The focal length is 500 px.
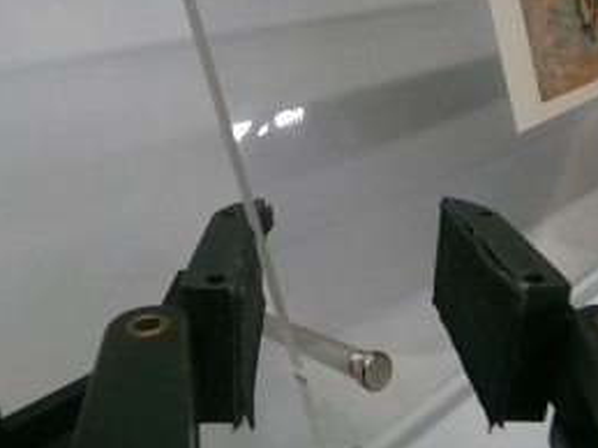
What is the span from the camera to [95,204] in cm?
16.4

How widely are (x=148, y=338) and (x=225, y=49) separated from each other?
0.185 m

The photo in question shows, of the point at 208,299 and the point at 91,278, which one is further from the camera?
the point at 91,278

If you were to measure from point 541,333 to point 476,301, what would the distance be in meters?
0.014

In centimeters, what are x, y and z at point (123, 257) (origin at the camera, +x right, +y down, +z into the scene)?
(-5.5, 1.0, 15.7)

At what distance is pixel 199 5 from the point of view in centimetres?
23.7

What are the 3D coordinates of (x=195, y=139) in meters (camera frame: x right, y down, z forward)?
(-0.040, -0.032, 0.191)

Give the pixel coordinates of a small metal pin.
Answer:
[329,354]

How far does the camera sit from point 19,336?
5.35 inches

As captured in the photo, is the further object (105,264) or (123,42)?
(123,42)

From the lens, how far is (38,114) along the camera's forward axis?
17.8 cm

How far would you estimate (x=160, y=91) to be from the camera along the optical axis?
0.657 feet

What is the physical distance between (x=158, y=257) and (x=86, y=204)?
0.099 feet

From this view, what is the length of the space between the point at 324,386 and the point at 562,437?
0.284 feet

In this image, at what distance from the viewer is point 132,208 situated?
16.7 centimetres

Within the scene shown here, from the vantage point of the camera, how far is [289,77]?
0.748 feet

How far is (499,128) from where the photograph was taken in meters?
0.255

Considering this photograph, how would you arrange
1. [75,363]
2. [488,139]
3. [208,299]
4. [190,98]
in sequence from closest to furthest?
1. [208,299]
2. [75,363]
3. [190,98]
4. [488,139]
